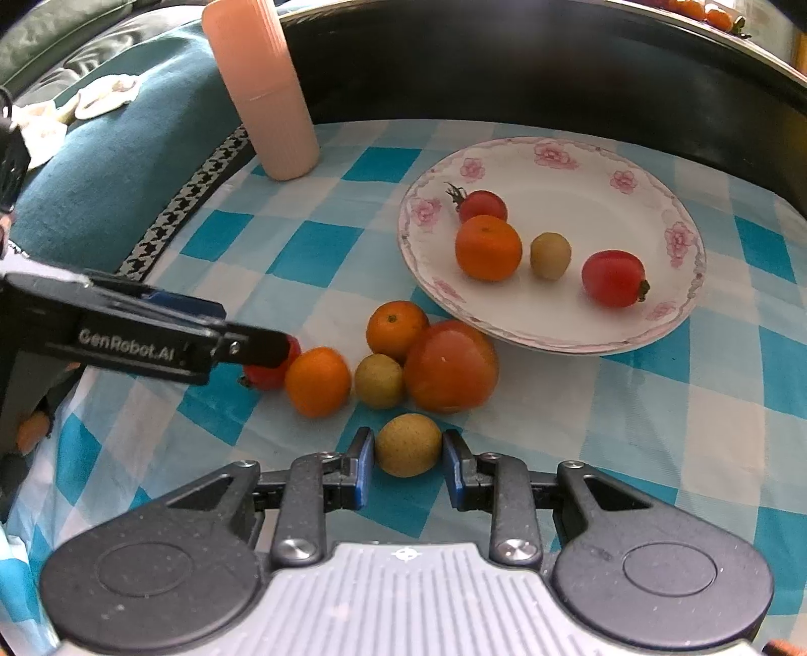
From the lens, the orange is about 17.3 centimetres away.
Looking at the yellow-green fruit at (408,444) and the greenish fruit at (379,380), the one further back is the greenish fruit.
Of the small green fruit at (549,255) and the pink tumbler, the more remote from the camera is the pink tumbler.
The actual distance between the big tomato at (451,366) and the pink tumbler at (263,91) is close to 26.1 centimetres.
